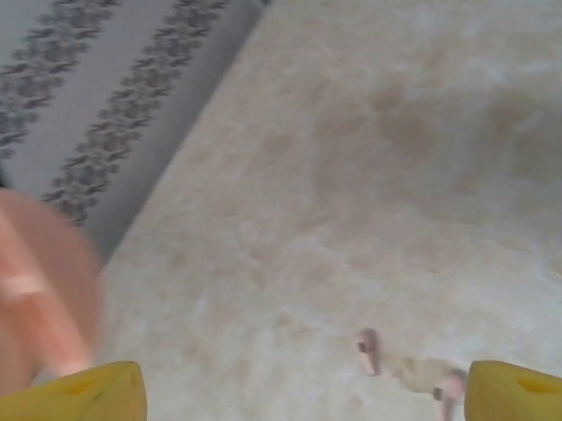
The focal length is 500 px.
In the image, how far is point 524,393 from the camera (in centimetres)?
7.5

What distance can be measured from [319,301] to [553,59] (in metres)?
0.274

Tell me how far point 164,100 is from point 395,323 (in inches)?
22.48

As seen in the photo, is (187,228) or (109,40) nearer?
(187,228)

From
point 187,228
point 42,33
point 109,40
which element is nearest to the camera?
point 187,228

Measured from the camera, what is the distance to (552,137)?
35.5 cm

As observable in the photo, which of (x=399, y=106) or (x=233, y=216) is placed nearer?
(x=399, y=106)

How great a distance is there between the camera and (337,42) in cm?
61.1

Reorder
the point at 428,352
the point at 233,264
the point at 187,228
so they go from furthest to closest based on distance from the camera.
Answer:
the point at 187,228, the point at 233,264, the point at 428,352

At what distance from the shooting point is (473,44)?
1.497 feet

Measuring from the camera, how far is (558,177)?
33.7 cm

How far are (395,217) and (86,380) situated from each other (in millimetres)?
357

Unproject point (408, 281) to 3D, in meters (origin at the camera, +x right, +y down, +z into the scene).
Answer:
(0.097, 0.054, 0.378)

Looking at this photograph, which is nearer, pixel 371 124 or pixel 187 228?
pixel 371 124

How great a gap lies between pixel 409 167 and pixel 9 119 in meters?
0.538

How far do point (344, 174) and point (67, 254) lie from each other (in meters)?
0.391

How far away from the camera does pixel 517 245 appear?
33.4cm

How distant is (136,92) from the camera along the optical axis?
2.534ft

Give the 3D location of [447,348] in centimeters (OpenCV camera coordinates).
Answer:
(11.1, 9.2, 33.3)

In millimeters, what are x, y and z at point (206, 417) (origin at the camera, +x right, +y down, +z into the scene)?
(-65, 182, 447)

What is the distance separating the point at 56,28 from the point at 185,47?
19.4 centimetres

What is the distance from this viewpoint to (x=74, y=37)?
2.316ft

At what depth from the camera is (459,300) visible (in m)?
0.343
